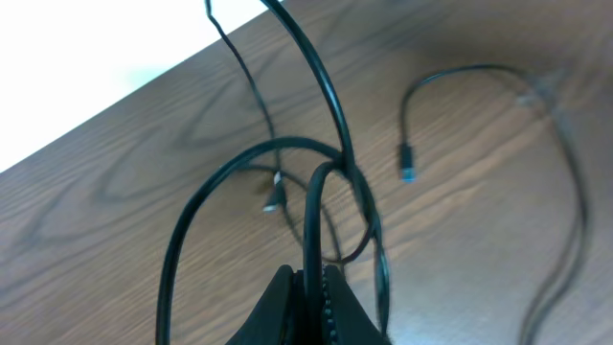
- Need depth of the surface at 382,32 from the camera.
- 40.7 centimetres.
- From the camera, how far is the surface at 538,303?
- 30.0 centimetres.
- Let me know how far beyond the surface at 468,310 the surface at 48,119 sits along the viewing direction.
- 5.3 centimetres.
